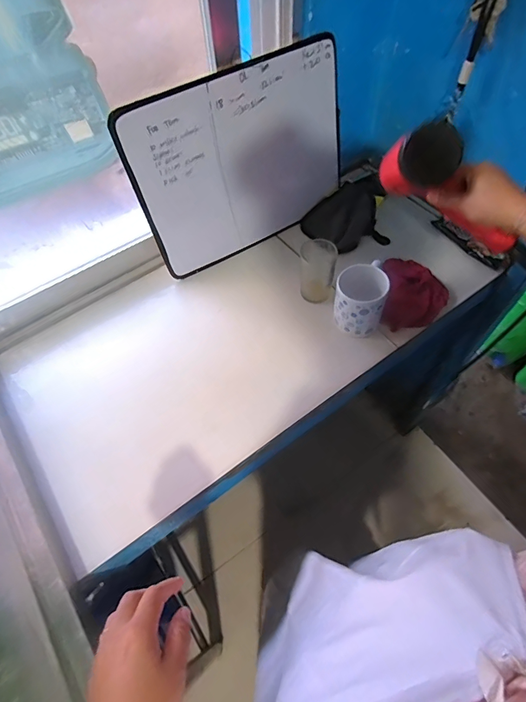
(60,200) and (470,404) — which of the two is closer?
(60,200)

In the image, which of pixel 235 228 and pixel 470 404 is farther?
pixel 470 404

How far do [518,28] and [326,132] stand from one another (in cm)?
30.4

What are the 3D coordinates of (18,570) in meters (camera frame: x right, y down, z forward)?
(-0.307, 0.276, 0.492)

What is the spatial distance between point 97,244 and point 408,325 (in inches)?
21.88

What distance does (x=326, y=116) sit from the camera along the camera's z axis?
0.712 m

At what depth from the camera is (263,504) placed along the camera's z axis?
1351 millimetres

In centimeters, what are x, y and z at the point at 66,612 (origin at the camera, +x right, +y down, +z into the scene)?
(-23.5, 31.1, 46.7)

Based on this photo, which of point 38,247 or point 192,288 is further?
point 192,288

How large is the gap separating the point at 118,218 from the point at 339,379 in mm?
462

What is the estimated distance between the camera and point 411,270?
28.20 inches

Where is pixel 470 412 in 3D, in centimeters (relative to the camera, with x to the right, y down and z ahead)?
(81.7, 24.2, 154.3)

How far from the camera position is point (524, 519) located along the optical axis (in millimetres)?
1373

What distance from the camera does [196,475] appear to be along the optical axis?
591mm

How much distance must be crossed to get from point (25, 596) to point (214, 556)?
2.970ft

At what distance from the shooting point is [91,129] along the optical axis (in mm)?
557

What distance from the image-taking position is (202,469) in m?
0.597

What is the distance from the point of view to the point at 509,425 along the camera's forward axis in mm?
1514

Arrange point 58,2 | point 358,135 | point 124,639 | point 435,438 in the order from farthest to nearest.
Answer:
1. point 435,438
2. point 358,135
3. point 58,2
4. point 124,639

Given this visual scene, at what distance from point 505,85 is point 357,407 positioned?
112.5 cm

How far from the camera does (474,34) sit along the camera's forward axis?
1.889ft

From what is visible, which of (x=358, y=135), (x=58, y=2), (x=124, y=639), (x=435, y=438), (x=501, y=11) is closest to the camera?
(x=124, y=639)

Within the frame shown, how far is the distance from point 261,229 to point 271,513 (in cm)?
98.7
